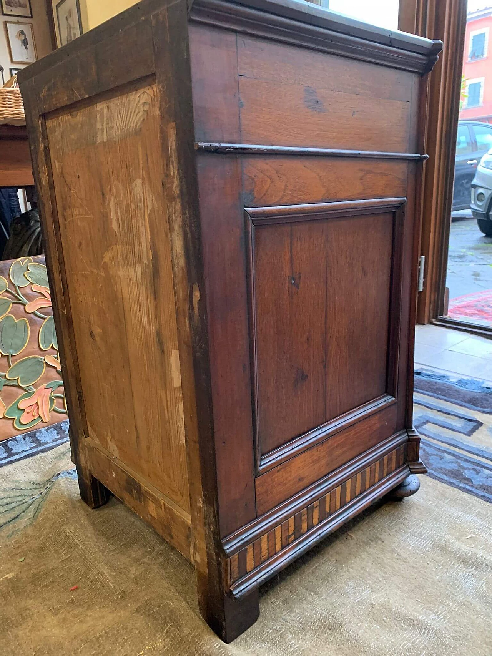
nearer the camera, the picture frame at (21,42) or the wooden block foot at (232,615):
the wooden block foot
the unfinished pine back panel at (121,283) camera depth:
112.5 centimeters
measured depth of the inlaid striped base molding at (315,519):
116.7 centimeters
3D distance between the inlaid striped base molding at (315,519) and pixel (130,123):
72.7 centimeters
